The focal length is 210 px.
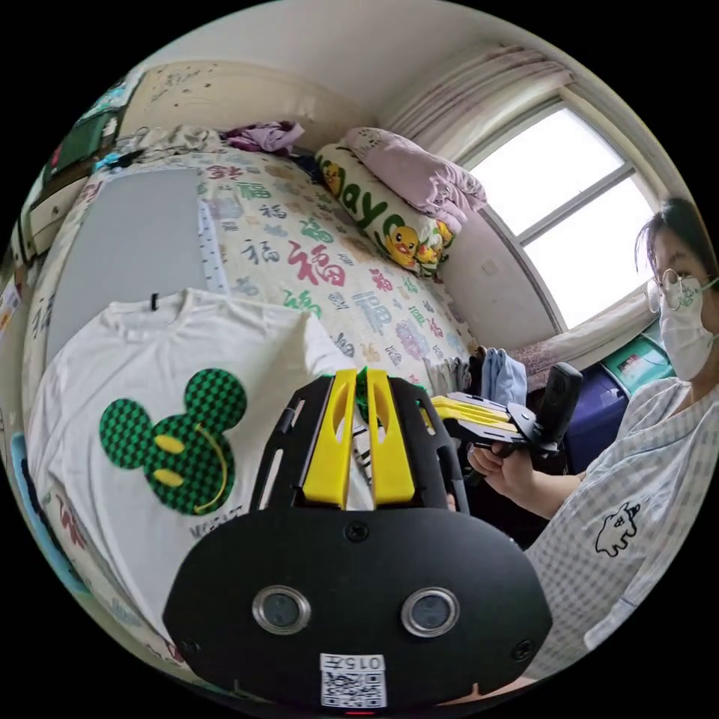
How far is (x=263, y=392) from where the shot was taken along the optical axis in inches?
14.64

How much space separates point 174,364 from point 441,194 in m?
1.051

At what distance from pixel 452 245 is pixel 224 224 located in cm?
132.9

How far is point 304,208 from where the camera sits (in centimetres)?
75.3

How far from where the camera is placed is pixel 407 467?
6.8 centimetres

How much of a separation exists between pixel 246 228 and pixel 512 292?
140.9 cm

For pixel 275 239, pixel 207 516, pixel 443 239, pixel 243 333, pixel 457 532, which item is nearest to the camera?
pixel 457 532

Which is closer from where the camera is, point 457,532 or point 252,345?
point 457,532

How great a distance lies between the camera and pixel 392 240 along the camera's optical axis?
86.1cm

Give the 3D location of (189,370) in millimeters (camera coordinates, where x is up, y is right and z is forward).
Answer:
(-6, -311, 299)

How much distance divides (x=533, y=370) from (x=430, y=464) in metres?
1.285

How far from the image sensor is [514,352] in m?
1.055

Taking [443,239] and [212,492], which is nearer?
[212,492]

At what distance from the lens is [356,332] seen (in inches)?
23.85

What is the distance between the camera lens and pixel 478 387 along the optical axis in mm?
631

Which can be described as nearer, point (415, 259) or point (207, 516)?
point (207, 516)

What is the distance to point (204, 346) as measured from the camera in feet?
1.086

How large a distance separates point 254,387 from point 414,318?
0.702 meters

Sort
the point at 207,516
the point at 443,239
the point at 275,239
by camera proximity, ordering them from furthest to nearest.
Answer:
the point at 443,239 > the point at 275,239 > the point at 207,516

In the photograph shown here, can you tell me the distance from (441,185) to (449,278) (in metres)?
0.739

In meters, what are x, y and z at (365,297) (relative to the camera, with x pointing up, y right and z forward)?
(0.241, 0.011, 0.710)

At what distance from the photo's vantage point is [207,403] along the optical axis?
0.985 feet

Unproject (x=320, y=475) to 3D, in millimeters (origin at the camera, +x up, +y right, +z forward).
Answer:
(-37, -15, 66)
